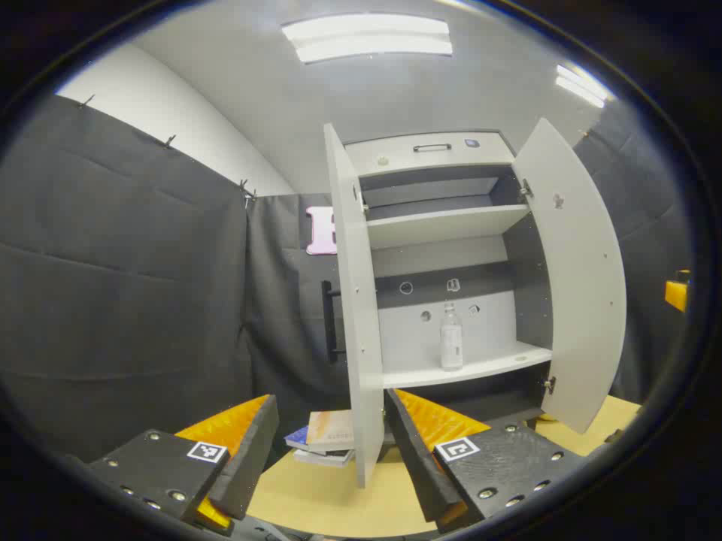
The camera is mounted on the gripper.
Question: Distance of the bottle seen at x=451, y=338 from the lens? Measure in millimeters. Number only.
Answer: 599

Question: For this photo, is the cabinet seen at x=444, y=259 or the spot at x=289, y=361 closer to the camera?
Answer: cabinet seen at x=444, y=259

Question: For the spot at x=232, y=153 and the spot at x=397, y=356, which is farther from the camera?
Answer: spot at x=232, y=153

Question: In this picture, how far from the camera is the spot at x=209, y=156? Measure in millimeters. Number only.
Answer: 1381

